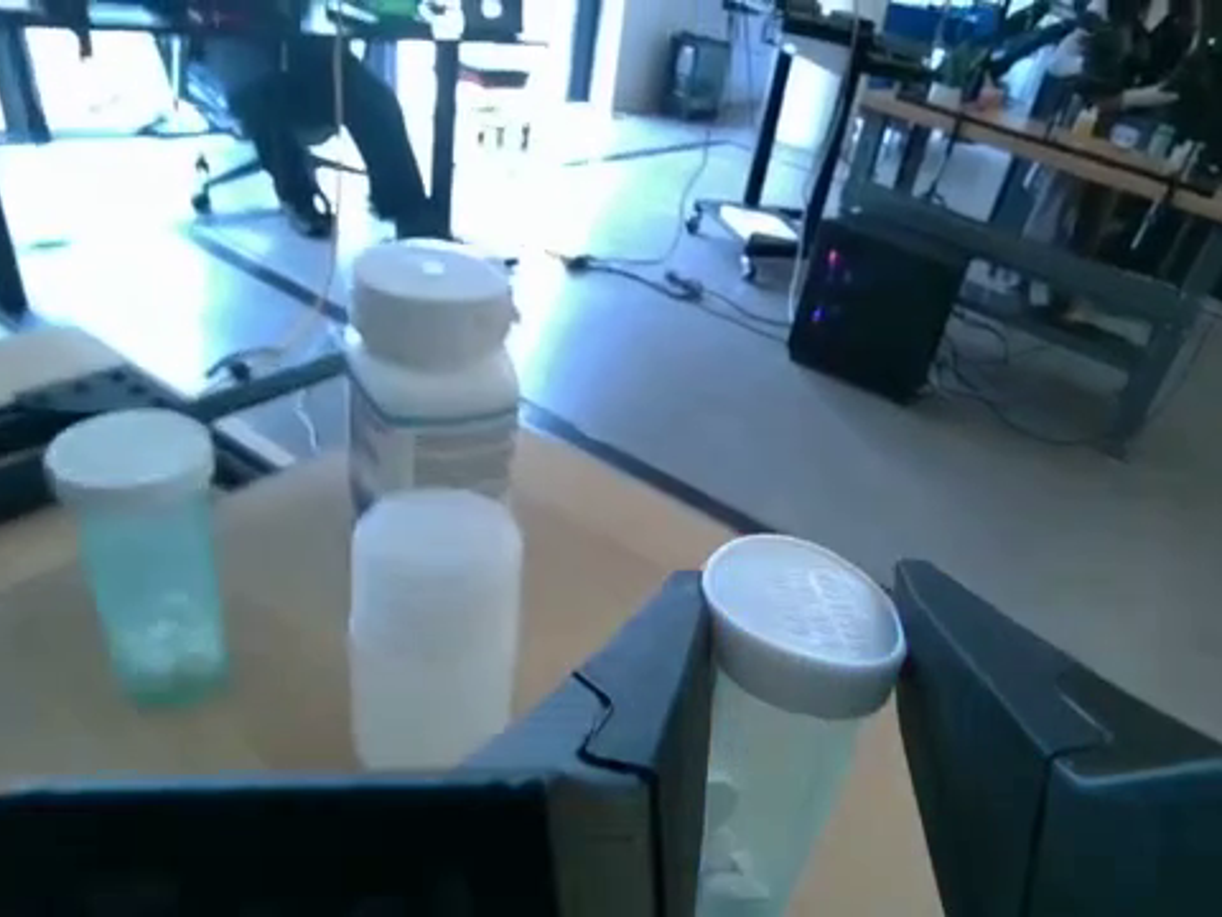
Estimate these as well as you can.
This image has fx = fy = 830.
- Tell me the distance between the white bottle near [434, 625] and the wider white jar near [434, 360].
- Estimated: 7.6 cm.
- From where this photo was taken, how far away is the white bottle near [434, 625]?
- That's 15.8 cm.
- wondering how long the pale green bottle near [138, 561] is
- Looks like 6.7 cm.
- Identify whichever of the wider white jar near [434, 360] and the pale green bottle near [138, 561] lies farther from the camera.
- Farther: the wider white jar
